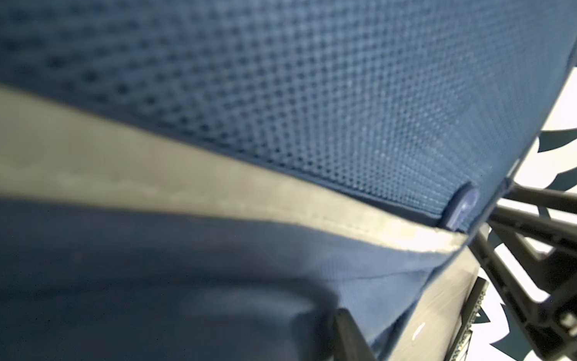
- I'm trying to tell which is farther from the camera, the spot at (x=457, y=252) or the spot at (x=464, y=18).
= spot at (x=457, y=252)
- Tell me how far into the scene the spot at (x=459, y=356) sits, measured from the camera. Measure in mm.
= 562
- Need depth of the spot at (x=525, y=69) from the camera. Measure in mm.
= 83
